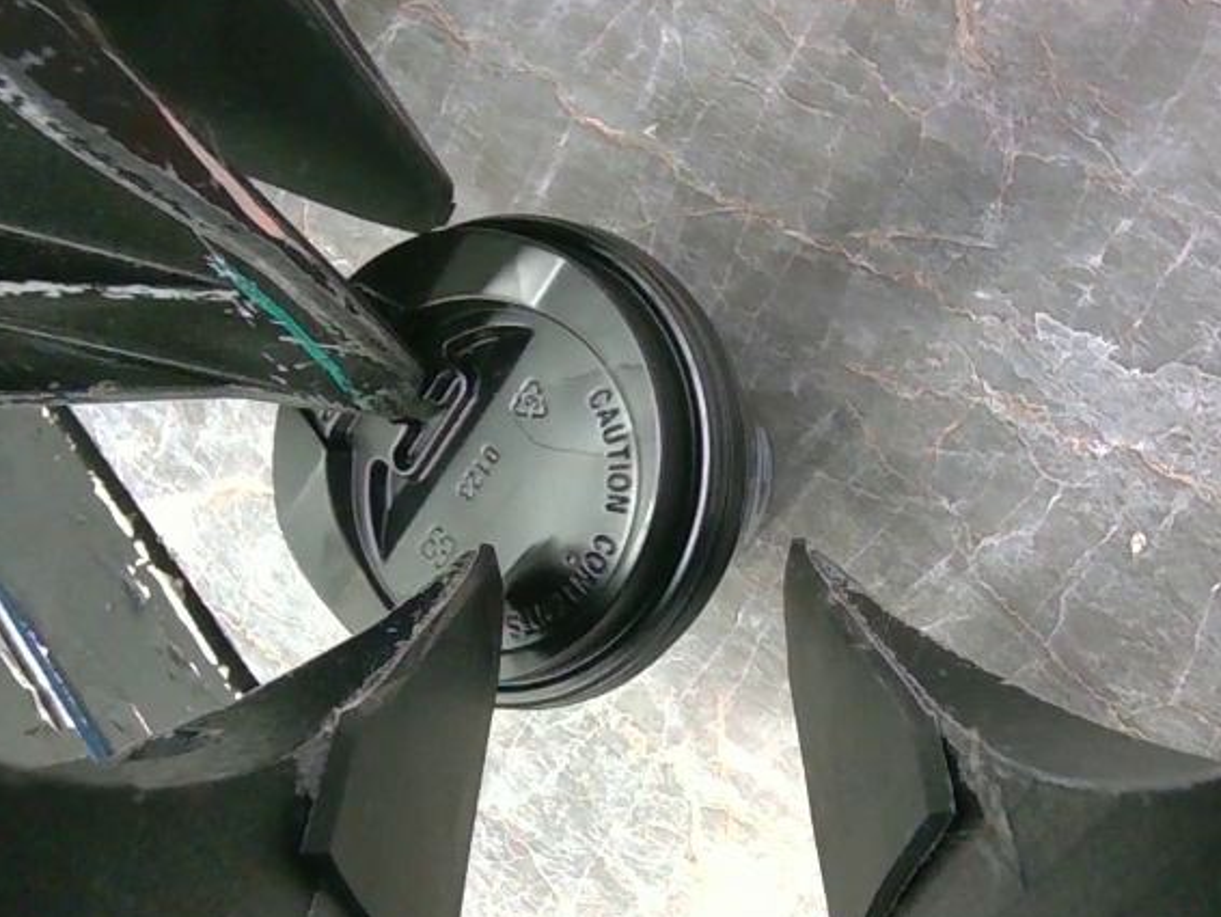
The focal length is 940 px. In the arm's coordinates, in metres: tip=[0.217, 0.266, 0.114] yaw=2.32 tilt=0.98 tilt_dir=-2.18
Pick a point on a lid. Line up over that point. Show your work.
Lid: at (583, 486)
Where the gripper would land: (641, 569)
Gap right in the picture ~ -0.010 m
Gap up in the picture ~ 0.013 m
Picture right, in the arm's axes = (cos(yaw), sin(yaw)) = (cos(2.32), sin(2.32)) = (-0.681, 0.732)
Picture up, in the arm's axes = (-sin(yaw), cos(yaw)) = (-0.732, -0.681)
Move = gap right * picture right + gap up * picture up = -0.010 * (-0.681, 0.732) + 0.013 * (-0.732, -0.681) = (-0.003, -0.016) m
New position = tip + move = (0.217, 0.266) + (-0.003, -0.016) = (0.214, 0.250) m
Distance to move = sqrt((-0.003)**2 + (-0.016)**2) = 0.016 m
Lined up already (within 0.02 m)? 0.016 < 0.02, so yes
